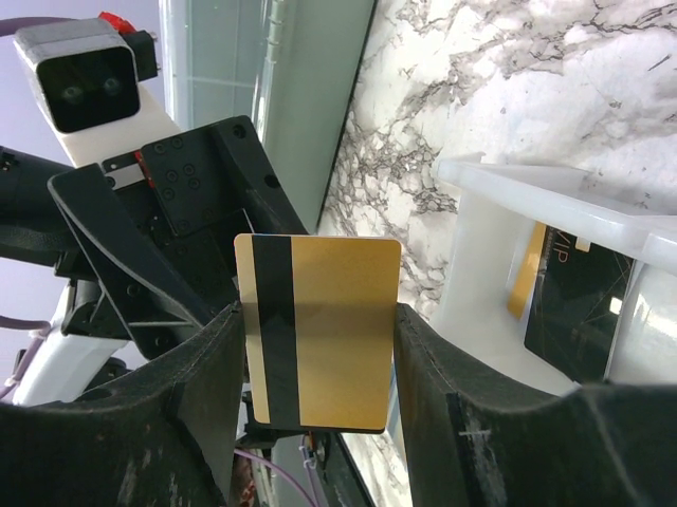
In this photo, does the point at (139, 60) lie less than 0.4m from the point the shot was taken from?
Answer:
yes
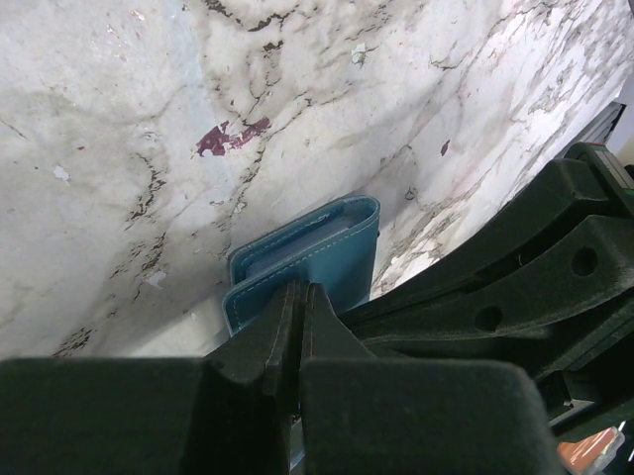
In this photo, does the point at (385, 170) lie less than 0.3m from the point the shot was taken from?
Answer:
yes
